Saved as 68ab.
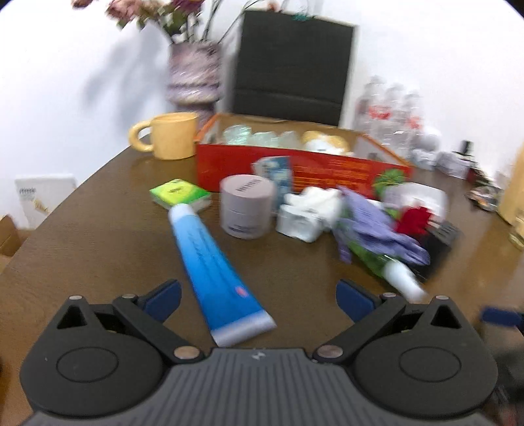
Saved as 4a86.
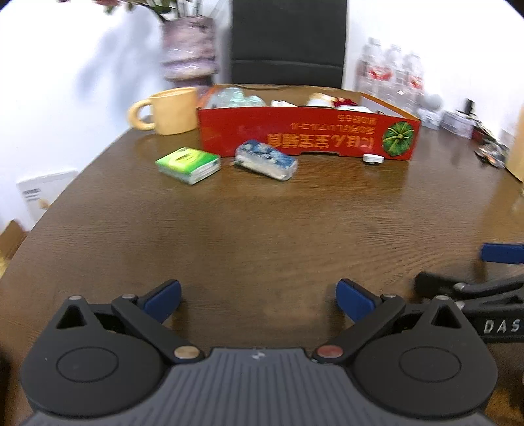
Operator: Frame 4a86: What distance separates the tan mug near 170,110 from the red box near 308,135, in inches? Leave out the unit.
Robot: 9.6
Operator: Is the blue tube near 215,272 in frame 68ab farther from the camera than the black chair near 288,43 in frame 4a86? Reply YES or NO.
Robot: NO
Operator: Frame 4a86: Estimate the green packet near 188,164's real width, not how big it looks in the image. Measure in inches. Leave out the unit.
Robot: 2.3
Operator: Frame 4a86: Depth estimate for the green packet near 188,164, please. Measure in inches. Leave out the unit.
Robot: 10.3
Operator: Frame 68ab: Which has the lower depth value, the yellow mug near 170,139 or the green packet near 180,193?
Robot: green packet
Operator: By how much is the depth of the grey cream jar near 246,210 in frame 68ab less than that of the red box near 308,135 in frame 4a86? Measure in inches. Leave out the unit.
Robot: 2.6
